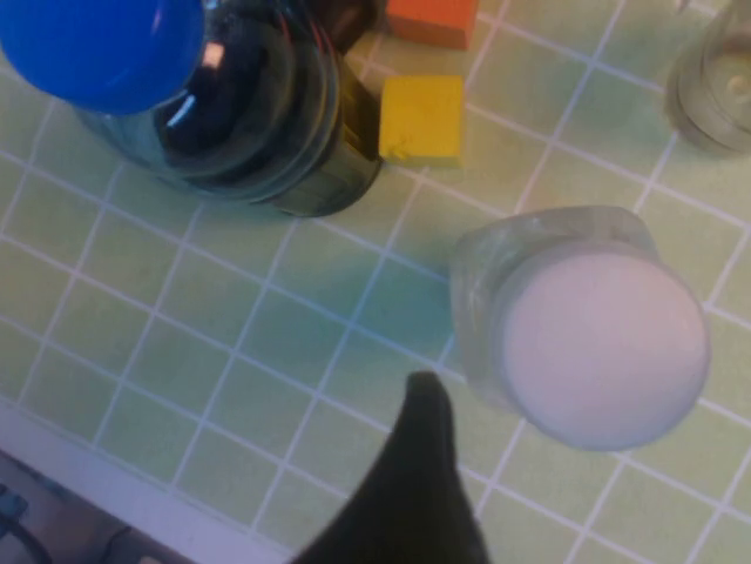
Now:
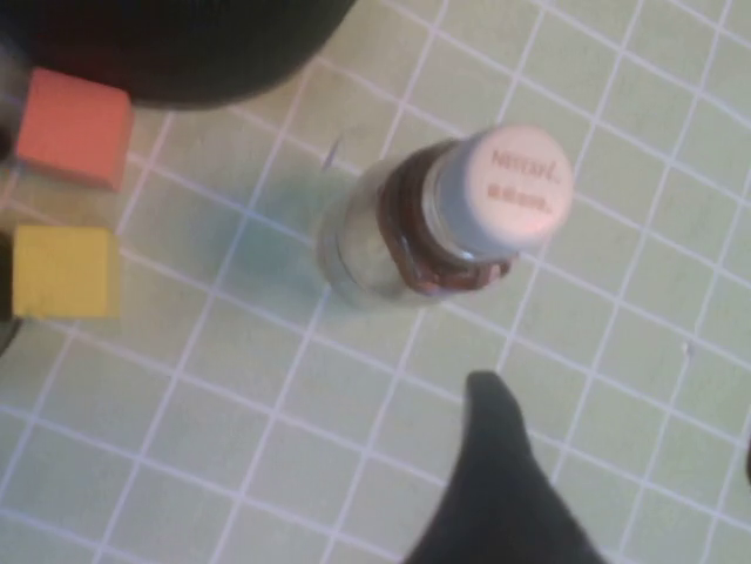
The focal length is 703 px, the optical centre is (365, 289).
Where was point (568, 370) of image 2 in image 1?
out of view
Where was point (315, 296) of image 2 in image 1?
[659, 145]
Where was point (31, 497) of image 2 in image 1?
[384, 321]
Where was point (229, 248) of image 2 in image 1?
[570, 95]
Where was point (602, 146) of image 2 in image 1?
out of view
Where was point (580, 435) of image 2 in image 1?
out of view
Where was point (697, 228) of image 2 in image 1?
out of view
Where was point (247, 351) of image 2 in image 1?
[582, 201]
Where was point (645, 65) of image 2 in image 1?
out of view
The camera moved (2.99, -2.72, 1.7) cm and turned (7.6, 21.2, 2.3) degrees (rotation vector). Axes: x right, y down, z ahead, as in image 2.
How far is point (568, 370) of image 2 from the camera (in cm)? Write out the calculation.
Same point in image 1: out of view, so can't triangulate
Depth ~ 37.2 cm
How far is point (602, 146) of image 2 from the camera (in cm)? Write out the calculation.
Same point in image 1: out of view, so can't triangulate
Depth ~ 38.5 cm
